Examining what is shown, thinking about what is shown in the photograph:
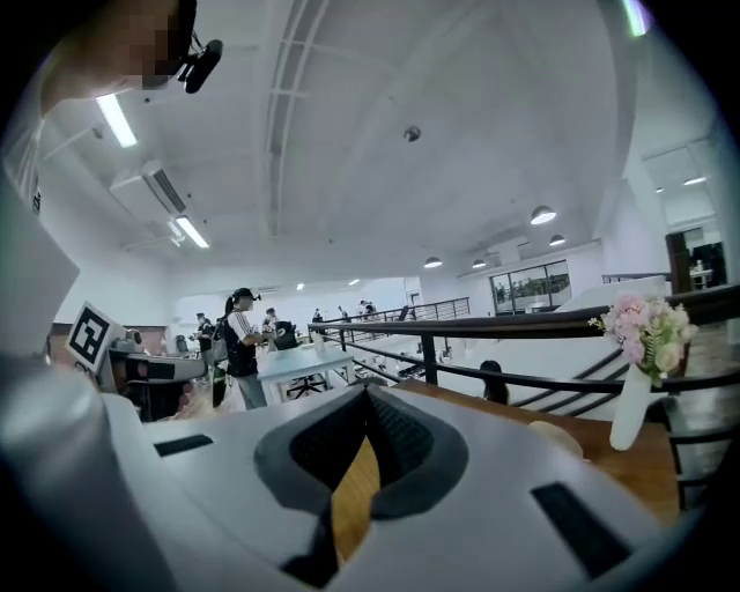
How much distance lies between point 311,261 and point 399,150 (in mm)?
3094

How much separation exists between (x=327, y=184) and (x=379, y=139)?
1207mm

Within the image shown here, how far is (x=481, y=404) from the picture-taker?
497mm

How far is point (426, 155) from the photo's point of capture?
7.622ft

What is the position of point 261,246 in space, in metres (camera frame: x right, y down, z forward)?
(-2.537, -1.217, 3.693)

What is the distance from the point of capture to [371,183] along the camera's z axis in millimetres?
2906

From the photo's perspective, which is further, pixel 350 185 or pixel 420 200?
pixel 420 200

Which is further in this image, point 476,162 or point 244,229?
point 244,229

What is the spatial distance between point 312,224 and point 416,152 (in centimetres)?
270.8

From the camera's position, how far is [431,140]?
202.9 centimetres

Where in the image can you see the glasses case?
(560, 437)

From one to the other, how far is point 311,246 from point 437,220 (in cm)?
334.2

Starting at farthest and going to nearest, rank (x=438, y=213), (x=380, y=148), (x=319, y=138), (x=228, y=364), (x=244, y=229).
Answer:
(x=438, y=213), (x=244, y=229), (x=380, y=148), (x=319, y=138), (x=228, y=364)

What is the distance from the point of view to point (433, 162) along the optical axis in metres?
2.46

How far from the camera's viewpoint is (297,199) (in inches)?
116.53

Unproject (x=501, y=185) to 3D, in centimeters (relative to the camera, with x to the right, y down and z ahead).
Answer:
(281.6, -239.3, 280.3)

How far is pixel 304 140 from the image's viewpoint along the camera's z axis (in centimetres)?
182.5

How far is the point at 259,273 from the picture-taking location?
3.72 metres
